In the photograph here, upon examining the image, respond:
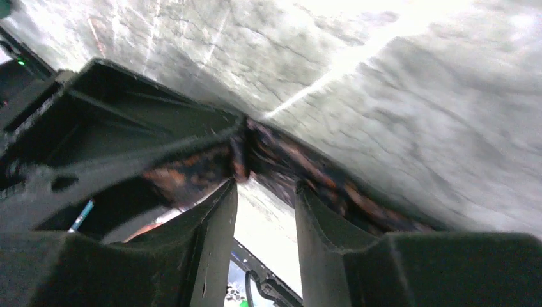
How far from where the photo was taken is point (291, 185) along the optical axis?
0.158 meters

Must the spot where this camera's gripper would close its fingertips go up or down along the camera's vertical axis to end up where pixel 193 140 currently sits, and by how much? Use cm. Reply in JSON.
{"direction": "up", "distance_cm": 2.4}

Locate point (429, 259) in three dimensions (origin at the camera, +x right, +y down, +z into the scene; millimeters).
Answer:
(17, 12, 31)

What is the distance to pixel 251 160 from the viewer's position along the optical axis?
166mm

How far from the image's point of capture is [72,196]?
114 millimetres

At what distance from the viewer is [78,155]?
125 millimetres

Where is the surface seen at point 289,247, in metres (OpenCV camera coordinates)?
(0.012, 0.084, 0.244)

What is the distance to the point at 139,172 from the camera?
125mm

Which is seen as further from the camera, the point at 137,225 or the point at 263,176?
the point at 263,176

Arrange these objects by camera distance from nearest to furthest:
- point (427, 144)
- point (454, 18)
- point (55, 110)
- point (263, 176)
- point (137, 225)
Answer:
1. point (454, 18)
2. point (427, 144)
3. point (55, 110)
4. point (137, 225)
5. point (263, 176)

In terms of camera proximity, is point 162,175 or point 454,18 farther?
point 162,175

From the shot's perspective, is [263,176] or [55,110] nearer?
[55,110]

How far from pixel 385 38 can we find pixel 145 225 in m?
0.150

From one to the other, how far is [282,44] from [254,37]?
1.4cm

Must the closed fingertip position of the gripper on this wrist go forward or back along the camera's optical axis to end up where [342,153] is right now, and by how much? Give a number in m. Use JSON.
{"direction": "back", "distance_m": 0.031}

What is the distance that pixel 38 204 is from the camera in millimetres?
106

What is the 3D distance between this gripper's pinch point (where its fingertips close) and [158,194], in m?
0.059

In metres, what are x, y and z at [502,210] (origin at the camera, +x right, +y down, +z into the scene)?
(0.071, 0.018, 0.086)

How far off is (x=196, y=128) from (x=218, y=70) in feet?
0.101

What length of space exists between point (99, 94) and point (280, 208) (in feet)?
0.429

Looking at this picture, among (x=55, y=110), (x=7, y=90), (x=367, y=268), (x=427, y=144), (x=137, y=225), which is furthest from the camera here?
(x=7, y=90)

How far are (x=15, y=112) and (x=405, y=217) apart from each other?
6.97 inches

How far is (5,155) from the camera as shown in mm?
107

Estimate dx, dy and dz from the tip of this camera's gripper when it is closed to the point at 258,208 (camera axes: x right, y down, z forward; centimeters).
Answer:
(-0.9, 2.7, 7.9)

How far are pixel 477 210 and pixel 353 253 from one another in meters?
0.075

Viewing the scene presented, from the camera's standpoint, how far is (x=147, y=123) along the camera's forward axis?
0.437 ft

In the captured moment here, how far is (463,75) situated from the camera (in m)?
0.069
